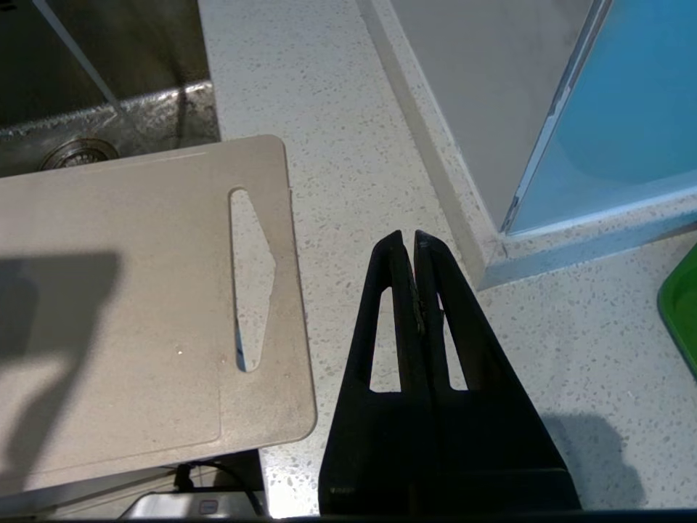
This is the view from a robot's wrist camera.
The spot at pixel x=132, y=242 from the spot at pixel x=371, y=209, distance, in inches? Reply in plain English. The 3D distance between the spot at pixel x=132, y=242 and the spot at pixel x=371, y=209 comes to 8.0 in.
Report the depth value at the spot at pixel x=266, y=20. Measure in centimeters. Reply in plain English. The spot at pixel x=266, y=20 has a depth from the camera of 54.1 cm.
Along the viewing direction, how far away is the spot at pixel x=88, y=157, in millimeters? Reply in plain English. The z-distance from the camera to the spot at pixel x=88, y=157 is 717 mm.
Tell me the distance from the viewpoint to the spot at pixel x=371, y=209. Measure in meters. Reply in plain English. Measured from the camera, the spot at pixel x=371, y=209 is 0.411 m away.
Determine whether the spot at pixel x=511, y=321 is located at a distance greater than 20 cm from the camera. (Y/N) Y
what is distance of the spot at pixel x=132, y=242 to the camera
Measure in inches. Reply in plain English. Looking through the camera, the spot at pixel x=132, y=242 is about 15.5 in away.
